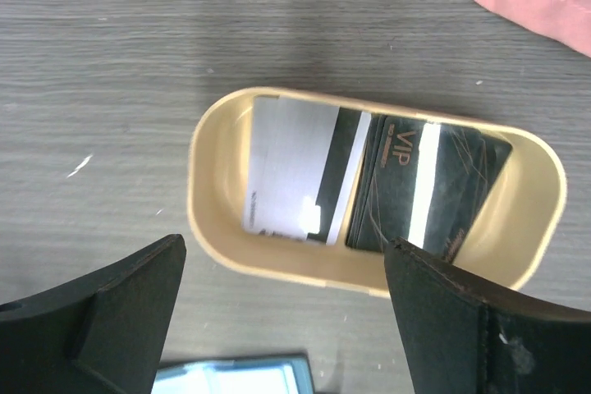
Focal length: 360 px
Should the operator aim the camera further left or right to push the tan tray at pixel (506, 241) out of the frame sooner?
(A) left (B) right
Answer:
A
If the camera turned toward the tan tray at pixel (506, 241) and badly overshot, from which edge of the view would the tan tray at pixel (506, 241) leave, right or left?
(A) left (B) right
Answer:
A
